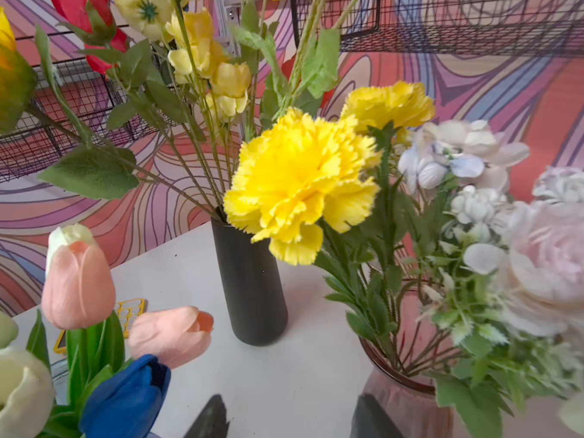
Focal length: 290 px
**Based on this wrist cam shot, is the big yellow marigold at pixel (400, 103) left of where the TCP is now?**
no

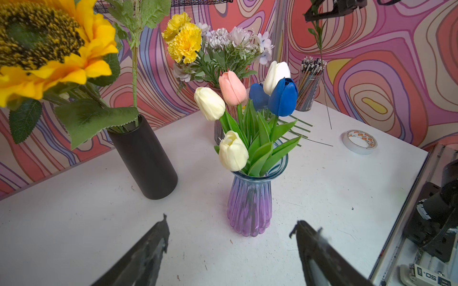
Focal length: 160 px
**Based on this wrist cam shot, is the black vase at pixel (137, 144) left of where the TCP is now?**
yes

